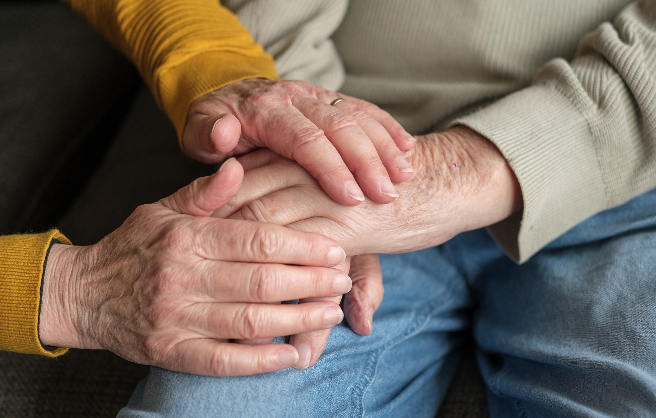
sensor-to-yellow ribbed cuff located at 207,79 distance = 0.353 m.
